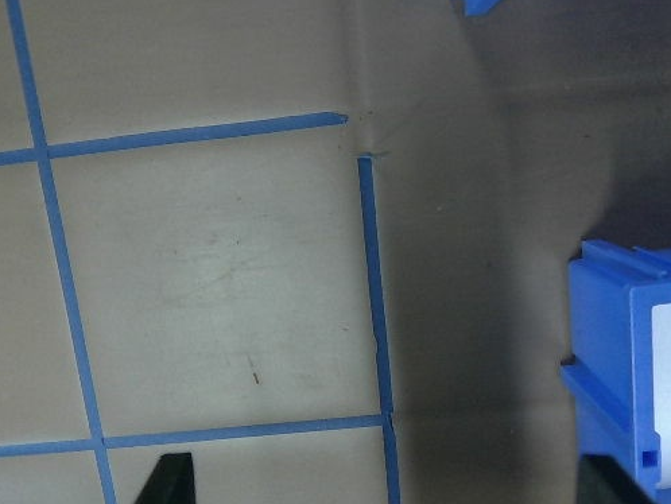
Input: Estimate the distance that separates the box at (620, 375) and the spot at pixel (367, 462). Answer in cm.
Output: ~21.7 centimetres.
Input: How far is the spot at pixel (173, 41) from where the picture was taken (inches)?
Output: ~17.7 inches.
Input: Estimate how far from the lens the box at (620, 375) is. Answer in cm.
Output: ~38.3 centimetres.
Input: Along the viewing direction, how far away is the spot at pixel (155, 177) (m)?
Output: ~0.469 metres.
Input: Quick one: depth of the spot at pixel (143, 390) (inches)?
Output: ~19.8 inches.
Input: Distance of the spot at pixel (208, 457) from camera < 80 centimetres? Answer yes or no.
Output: Yes.
